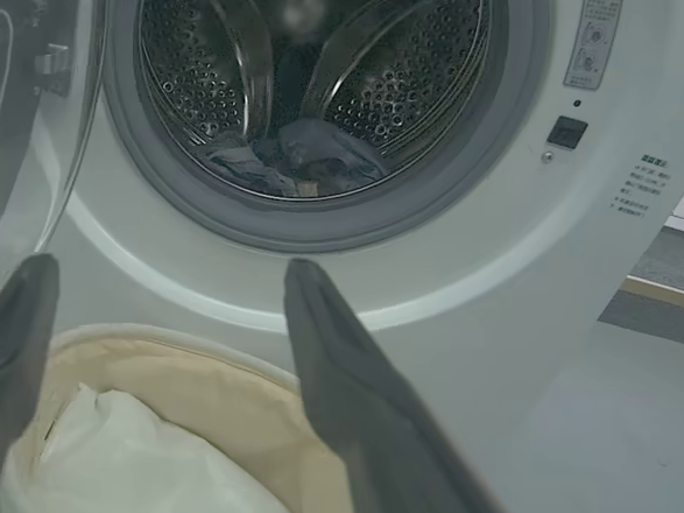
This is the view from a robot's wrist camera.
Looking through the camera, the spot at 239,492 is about fifty-seven centimetres away.
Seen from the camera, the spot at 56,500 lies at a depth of forty-nine centimetres.
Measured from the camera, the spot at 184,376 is fifty-six centimetres away.
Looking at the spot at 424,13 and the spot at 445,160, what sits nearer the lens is the spot at 445,160.
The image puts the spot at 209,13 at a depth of seventy centimetres.
